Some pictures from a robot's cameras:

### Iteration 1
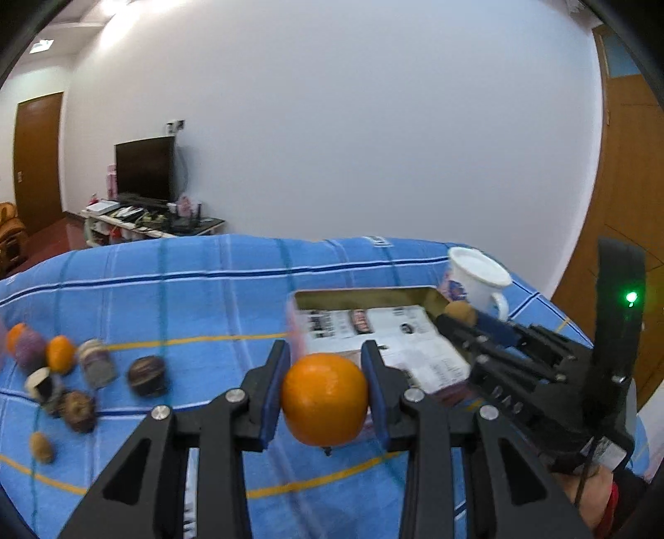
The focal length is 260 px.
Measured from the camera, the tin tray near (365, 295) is 295 mm away.
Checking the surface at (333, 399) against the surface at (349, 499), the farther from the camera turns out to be the surface at (349, 499).
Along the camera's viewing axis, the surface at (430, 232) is 1159 mm out.
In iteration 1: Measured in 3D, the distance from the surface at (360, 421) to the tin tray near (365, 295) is 212 mm.
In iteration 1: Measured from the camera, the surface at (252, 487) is 127 mm away.

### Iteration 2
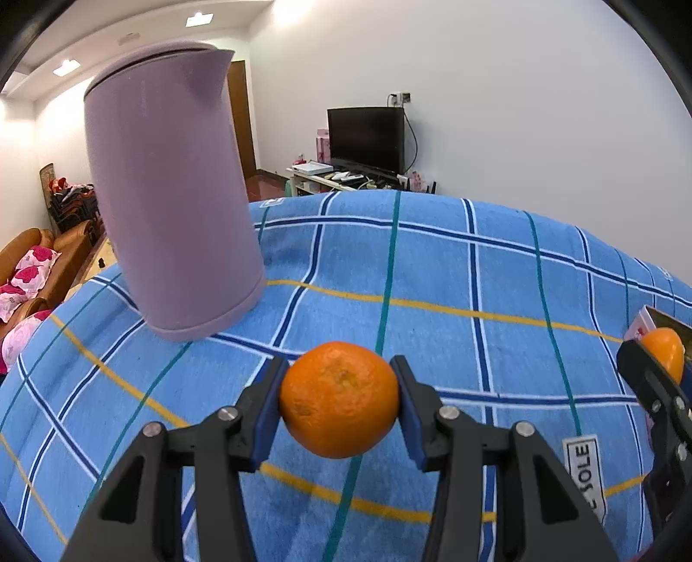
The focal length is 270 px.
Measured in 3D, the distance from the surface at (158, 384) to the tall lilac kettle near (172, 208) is 128 mm.

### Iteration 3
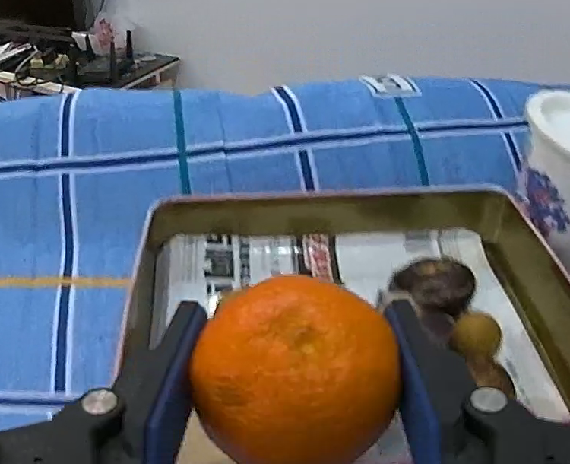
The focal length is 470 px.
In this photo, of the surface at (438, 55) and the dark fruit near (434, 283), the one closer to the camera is the dark fruit near (434, 283).
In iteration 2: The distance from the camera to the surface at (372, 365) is 96 mm.
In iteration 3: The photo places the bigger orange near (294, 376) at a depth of 87 mm.
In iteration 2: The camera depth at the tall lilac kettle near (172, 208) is 144 mm.
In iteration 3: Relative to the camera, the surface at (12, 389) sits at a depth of 191 mm.
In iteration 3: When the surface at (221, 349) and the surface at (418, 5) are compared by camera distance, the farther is the surface at (418, 5).
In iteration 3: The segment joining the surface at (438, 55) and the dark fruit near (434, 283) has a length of 1042 mm.
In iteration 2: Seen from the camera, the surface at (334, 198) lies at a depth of 282 mm.
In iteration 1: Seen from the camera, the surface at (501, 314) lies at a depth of 255 mm.
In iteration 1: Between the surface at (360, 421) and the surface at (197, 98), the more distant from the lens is the surface at (197, 98).
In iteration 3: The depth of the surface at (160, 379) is 86 mm.
